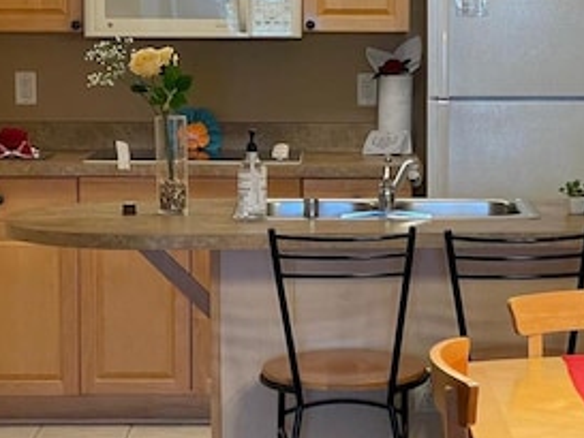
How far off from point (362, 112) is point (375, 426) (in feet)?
7.50

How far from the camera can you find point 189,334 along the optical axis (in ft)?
19.7

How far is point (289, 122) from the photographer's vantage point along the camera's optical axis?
6.60 metres

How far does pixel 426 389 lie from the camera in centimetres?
453

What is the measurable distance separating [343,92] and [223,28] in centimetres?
59

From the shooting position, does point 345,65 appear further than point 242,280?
Yes

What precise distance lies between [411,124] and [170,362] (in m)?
1.27

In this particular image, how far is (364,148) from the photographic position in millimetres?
6069

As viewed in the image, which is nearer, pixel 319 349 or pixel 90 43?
pixel 319 349

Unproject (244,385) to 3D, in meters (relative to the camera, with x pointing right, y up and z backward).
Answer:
(-0.12, -0.42, -4.49)

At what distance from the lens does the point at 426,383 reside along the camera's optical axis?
4399 mm

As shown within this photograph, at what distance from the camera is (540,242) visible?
4327mm

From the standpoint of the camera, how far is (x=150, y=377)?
6030 mm

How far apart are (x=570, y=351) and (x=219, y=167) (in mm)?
1960

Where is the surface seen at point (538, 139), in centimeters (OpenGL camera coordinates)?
(82, 26, -590)

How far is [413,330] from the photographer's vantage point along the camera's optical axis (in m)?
4.50

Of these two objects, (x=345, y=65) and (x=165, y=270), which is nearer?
(x=165, y=270)

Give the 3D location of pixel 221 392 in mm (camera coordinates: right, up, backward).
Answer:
(-176, -434, -4498)

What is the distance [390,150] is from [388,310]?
143 centimetres

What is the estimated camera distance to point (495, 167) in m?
5.93

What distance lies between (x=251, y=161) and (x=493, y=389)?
1.53 m
